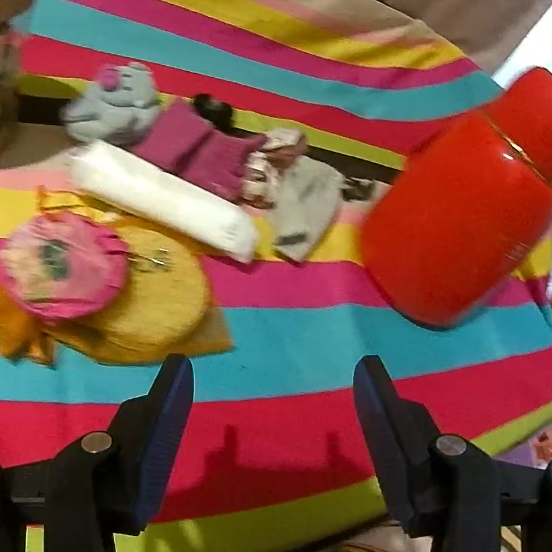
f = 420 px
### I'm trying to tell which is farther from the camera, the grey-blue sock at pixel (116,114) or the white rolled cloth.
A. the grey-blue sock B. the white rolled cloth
A.

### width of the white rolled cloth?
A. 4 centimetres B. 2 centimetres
A.

